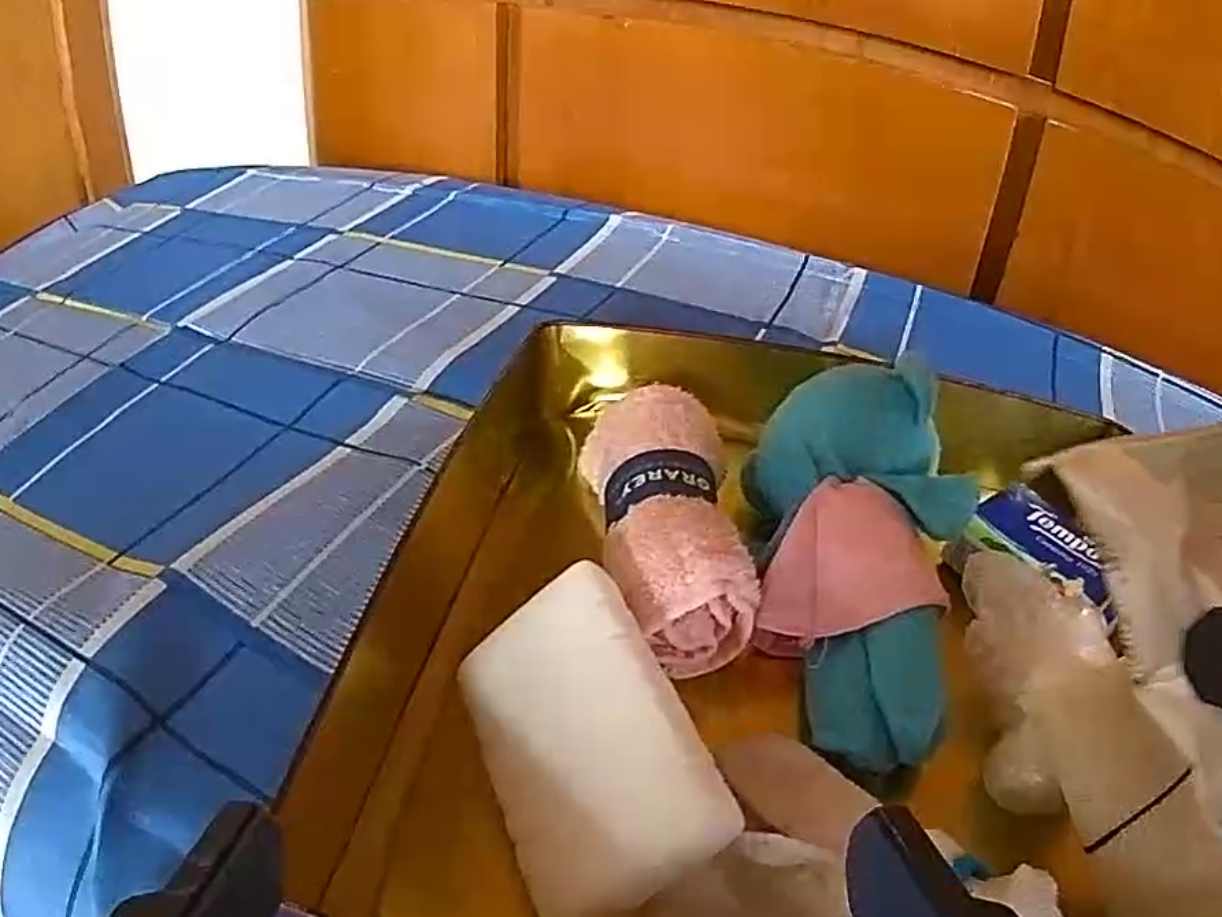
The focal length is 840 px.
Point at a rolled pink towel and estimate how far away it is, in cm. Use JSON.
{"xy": [667, 540], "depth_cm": 25.9}
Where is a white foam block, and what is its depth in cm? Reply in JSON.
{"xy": [589, 742], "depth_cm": 21.5}
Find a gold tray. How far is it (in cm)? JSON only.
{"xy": [418, 610], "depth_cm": 26.1}
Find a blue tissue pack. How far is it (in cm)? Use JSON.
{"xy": [1048, 536], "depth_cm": 28.5}
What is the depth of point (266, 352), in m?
0.419
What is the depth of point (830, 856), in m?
0.188
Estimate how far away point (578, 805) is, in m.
0.206
